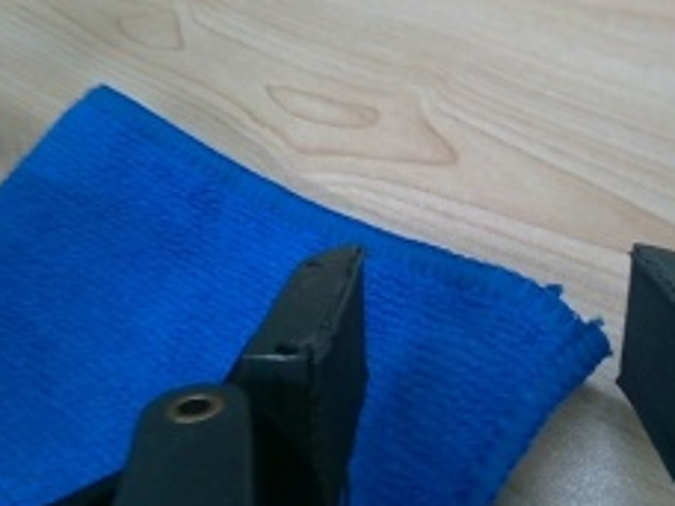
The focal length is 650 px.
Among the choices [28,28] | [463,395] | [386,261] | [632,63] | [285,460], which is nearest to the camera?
[285,460]

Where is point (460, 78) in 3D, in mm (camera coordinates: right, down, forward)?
(32, -45, 163)

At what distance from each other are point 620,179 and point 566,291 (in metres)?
0.030

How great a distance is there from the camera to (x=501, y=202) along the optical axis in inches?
5.61

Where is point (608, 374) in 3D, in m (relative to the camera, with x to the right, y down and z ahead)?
(0.052, 0.023, 0.117)

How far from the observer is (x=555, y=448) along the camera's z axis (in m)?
0.115

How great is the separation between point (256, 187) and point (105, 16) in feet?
0.371

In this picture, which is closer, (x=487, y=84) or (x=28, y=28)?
(x=487, y=84)

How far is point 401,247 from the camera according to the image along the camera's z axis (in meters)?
0.117

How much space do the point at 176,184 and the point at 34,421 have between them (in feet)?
0.185

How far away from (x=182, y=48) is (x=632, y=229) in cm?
14.3

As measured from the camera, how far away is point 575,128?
0.476 feet

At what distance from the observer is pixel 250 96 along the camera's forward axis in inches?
7.27

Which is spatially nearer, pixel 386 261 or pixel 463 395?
pixel 463 395

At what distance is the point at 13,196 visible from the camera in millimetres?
166

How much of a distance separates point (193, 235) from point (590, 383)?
8.9 centimetres

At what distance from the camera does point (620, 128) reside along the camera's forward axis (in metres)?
0.141

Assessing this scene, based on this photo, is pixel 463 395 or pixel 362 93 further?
pixel 362 93

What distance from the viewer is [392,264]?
11.6cm

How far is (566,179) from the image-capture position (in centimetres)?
14.0

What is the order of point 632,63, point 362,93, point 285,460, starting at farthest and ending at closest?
point 362,93 > point 632,63 > point 285,460

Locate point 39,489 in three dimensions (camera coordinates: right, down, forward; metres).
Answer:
(-0.052, 0.042, 0.125)
